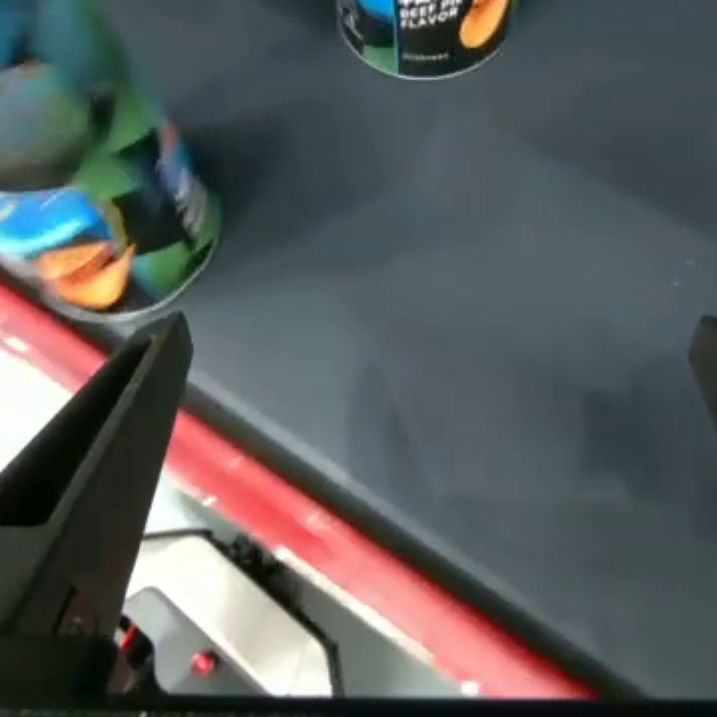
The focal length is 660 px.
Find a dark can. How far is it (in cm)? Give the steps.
Location: (423, 38)
Edges: (347, 39), (502, 39)
Size in the image = 502 − 347 = 155 px
Actual size ≈ 5.2 cm
Depth = focal length × actual size ÷ size in the image = 660 × 5.2 ÷ 155 = 22.1 cm
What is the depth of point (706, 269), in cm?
19.2
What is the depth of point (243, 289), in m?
0.200
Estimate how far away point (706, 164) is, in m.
0.204
